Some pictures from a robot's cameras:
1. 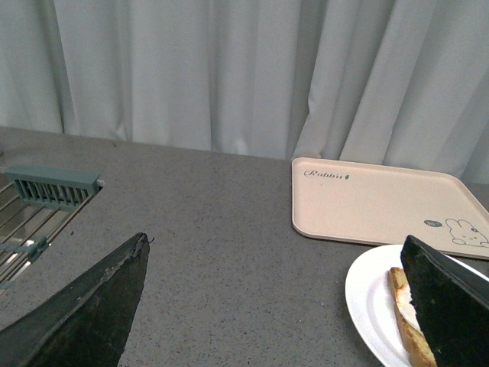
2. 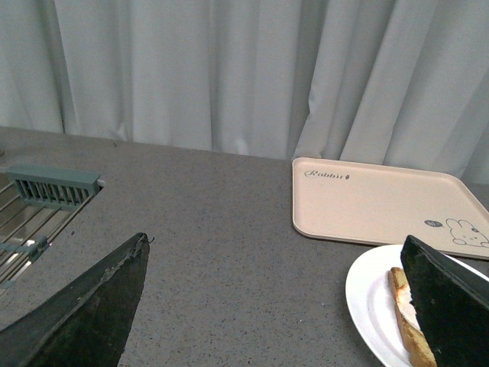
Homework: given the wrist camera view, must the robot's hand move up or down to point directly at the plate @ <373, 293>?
Down from the camera's view.
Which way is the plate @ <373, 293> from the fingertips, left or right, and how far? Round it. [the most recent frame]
It's 16 cm to the right.
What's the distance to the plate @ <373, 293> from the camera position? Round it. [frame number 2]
The plate @ <373, 293> sits about 40 cm away.
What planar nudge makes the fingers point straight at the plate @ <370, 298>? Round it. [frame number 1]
Needs 16 cm to the right and 26 cm down to point at the plate @ <370, 298>.
